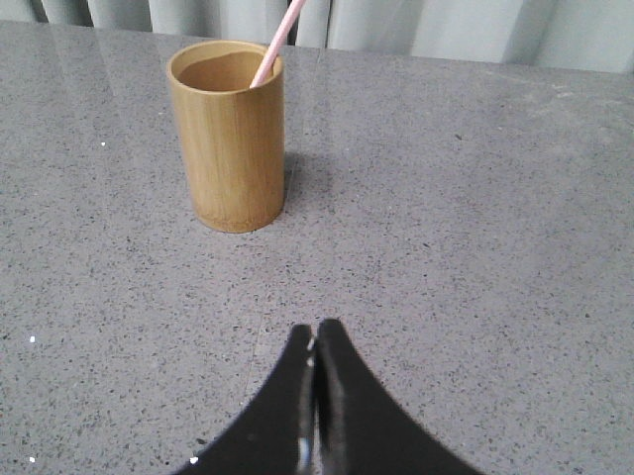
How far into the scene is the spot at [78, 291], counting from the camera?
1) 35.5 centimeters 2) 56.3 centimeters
1
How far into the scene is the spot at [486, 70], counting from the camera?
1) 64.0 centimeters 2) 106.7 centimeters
1
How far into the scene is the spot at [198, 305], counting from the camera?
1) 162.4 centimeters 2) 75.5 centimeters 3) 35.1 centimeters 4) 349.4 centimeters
3
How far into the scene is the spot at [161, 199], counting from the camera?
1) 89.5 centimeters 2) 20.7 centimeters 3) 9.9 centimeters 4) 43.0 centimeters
4
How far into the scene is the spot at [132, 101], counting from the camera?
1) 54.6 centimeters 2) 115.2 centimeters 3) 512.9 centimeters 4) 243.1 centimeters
1
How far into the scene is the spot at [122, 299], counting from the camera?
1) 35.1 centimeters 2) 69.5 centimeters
1
